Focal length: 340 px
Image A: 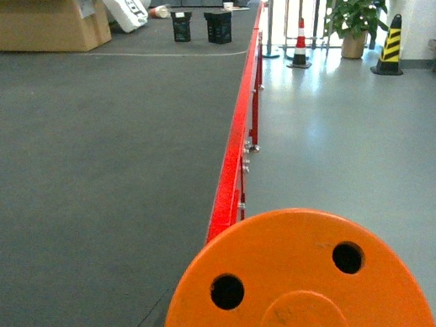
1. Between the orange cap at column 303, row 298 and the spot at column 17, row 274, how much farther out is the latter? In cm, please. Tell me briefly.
About 37 cm further away.
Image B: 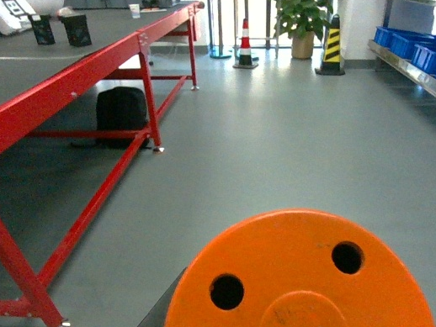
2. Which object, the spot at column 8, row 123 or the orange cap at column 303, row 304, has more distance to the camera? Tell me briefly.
My answer is the spot at column 8, row 123.
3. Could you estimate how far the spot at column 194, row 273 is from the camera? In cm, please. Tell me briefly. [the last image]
Close to 8 cm.
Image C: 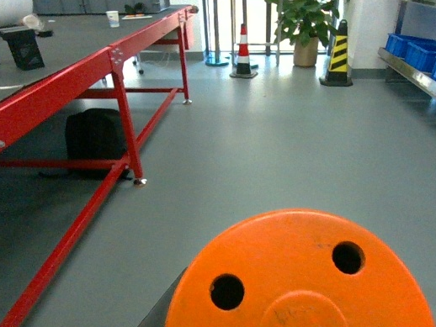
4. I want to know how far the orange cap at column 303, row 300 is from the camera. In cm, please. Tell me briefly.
Depth: 7 cm.
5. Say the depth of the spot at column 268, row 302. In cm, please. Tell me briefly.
I'd say 7 cm.
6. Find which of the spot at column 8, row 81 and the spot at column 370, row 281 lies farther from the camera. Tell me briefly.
My answer is the spot at column 8, row 81.
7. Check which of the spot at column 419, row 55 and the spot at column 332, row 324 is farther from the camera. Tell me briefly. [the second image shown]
Probably the spot at column 419, row 55.
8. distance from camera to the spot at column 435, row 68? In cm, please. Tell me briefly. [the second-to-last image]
The spot at column 435, row 68 sits about 265 cm away.
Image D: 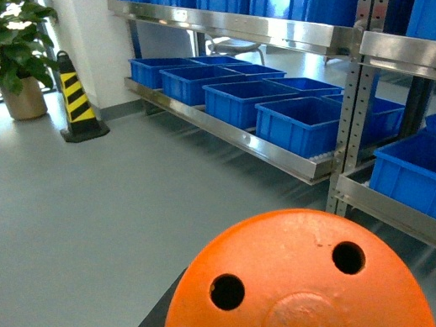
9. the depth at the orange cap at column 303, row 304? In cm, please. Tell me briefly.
It's 7 cm away.
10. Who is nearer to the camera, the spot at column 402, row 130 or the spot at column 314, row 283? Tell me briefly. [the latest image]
That's the spot at column 314, row 283.
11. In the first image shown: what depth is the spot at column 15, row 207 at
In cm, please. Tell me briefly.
Estimated at 56 cm.
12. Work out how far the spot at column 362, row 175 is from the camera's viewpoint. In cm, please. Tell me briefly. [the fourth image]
I'd estimate 141 cm.
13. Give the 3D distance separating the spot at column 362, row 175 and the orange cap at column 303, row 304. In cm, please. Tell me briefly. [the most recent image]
Close to 147 cm.
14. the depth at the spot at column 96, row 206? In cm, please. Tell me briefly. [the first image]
I'd say 56 cm.
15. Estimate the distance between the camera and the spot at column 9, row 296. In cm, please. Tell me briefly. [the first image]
About 41 cm from the camera.
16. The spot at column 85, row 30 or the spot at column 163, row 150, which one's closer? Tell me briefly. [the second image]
The spot at column 85, row 30 is nearer the lens.
